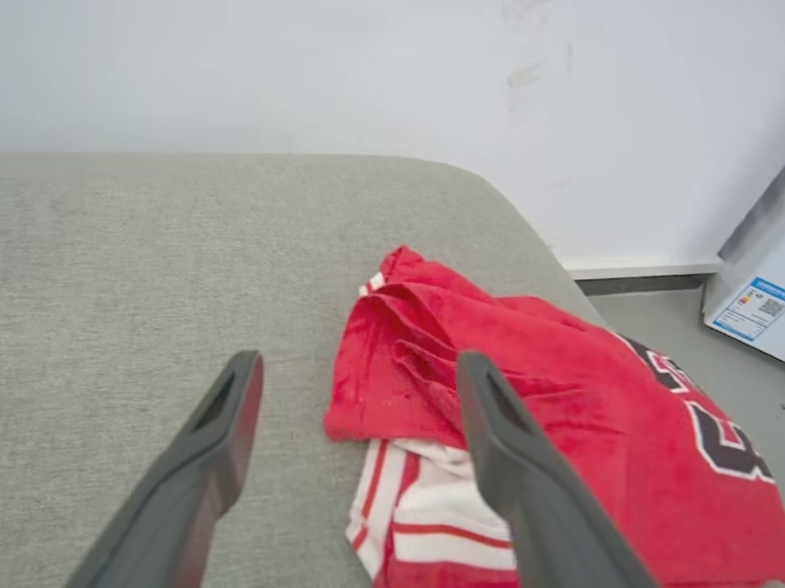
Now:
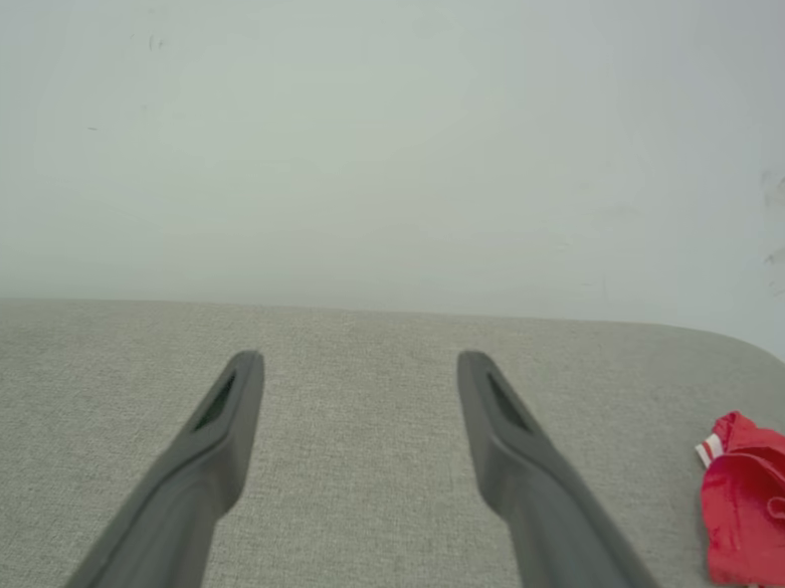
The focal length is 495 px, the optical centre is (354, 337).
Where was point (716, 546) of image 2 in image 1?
[338, 400]
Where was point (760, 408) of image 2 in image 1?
[449, 239]
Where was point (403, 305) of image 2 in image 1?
[116, 145]
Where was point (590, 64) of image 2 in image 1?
out of view
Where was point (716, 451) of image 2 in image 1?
[376, 292]
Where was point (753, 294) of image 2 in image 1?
[494, 121]
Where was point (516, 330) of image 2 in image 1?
[210, 167]
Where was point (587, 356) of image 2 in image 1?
[282, 194]
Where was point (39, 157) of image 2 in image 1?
out of view
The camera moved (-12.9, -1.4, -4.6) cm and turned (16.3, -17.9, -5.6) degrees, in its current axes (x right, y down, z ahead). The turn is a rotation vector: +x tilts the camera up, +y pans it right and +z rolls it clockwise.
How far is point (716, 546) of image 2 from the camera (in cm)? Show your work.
In image 1: (338, 400)
Lens distortion: too large to triangulate
Depth by eye ≈ 24.4 cm
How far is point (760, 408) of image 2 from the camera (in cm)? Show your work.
In image 1: (449, 239)
Lens distortion: too large to triangulate
Depth by eye ≈ 36.3 cm
